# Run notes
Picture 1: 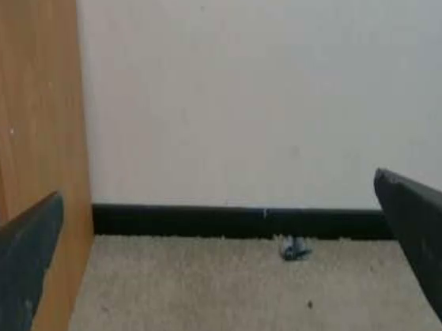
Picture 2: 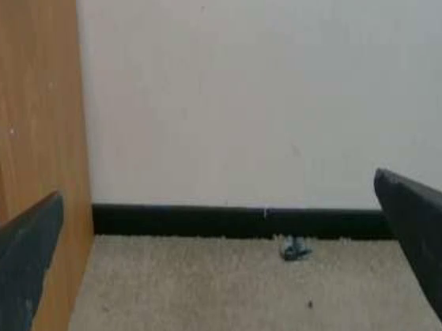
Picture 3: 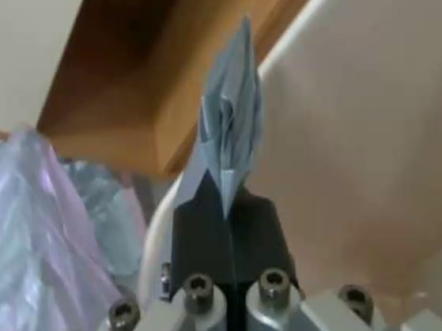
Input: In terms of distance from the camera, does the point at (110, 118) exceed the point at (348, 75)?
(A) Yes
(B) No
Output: (A)
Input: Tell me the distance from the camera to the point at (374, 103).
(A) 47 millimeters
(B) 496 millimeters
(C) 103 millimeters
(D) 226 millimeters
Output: (D)
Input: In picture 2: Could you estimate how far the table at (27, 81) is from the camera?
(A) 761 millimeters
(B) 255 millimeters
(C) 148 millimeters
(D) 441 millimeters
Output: (D)
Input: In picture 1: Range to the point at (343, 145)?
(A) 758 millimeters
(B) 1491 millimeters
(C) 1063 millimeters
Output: (A)
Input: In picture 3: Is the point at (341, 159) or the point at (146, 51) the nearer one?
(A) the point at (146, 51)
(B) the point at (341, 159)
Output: (B)
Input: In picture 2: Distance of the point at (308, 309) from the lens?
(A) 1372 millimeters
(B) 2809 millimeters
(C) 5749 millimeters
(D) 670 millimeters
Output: (D)
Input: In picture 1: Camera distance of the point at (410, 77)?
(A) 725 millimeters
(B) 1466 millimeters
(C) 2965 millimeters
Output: (A)
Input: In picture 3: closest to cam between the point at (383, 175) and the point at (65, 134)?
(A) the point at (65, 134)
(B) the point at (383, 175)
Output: (B)
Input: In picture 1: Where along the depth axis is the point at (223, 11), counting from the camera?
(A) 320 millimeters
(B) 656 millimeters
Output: (B)
